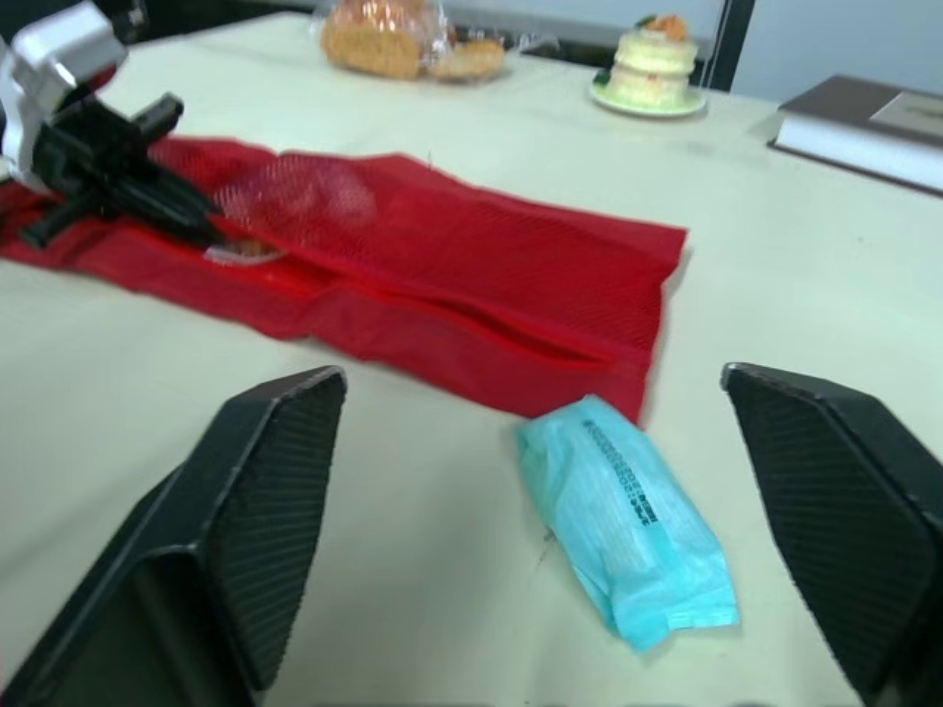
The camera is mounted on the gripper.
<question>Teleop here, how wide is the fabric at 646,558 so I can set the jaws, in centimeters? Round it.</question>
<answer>about 5 cm</answer>
